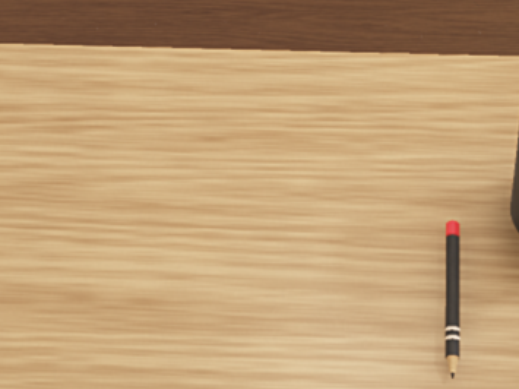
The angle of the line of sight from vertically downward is 29 deg.
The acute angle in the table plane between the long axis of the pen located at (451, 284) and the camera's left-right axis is 85 deg.
